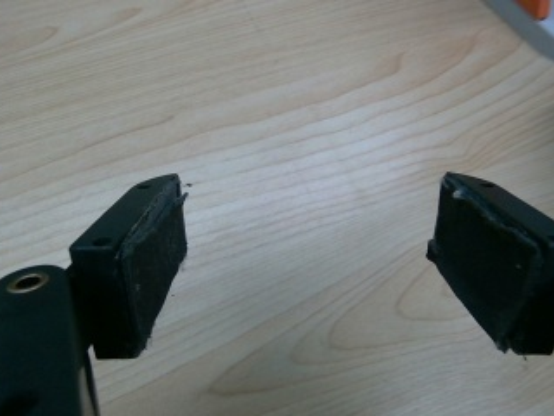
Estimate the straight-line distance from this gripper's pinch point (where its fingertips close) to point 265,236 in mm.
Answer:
59

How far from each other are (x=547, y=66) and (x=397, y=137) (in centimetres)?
11.1

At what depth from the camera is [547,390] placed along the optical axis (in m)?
0.133

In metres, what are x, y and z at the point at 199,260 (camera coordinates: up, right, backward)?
(-0.022, -0.032, -0.158)

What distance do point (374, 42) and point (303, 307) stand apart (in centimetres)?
16.4

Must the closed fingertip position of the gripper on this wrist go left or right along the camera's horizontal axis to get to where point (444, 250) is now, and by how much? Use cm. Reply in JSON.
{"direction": "right", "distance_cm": 3.8}

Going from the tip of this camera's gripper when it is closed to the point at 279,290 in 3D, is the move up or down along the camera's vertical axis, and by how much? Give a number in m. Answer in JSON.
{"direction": "down", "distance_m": 0.038}

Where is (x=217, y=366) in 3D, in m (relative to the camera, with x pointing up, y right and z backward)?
(-0.058, -0.022, -0.138)

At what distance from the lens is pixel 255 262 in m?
0.158

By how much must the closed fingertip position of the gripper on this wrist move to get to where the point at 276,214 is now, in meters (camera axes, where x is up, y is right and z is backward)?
(-0.007, -0.008, -0.061)

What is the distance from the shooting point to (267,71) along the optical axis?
211 millimetres

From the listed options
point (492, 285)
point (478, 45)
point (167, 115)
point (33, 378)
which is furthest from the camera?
point (478, 45)

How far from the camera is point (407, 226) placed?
165mm

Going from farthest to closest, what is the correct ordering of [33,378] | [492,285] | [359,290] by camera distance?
[359,290], [492,285], [33,378]

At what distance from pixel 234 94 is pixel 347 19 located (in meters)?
0.092

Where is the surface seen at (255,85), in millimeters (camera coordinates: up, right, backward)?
(67, -12, -206)

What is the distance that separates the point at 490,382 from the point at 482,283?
7.4 centimetres

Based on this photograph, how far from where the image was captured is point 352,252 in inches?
6.28

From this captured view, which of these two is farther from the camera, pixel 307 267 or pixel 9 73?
pixel 9 73

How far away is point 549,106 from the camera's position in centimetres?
19.9

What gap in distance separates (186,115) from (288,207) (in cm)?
7.5

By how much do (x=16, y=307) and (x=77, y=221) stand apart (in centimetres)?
11.3

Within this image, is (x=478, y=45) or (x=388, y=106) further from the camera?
(x=478, y=45)

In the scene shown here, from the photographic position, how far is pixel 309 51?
0.219 m

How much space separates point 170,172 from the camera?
0.590 ft

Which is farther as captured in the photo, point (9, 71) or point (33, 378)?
point (9, 71)

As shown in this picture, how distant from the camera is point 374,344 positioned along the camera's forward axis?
0.142 m
